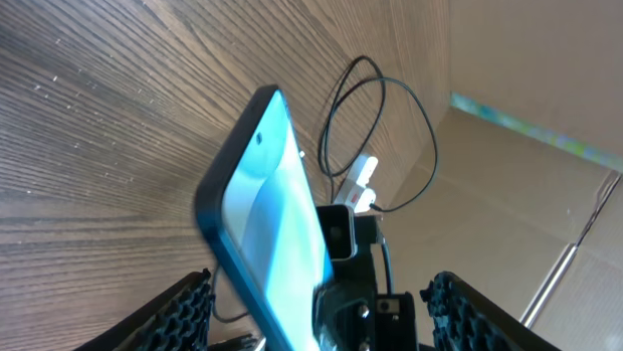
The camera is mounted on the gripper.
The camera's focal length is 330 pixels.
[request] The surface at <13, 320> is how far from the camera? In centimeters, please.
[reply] 25.4
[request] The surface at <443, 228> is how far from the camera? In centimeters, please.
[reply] 93.8
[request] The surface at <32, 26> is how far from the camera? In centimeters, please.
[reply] 18.2
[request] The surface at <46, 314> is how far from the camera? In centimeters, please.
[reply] 27.2
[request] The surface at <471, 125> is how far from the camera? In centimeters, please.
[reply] 97.5
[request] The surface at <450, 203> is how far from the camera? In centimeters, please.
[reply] 94.9
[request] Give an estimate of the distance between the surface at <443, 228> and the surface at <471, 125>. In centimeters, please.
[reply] 32.2
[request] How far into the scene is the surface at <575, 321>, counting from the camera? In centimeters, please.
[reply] 76.8
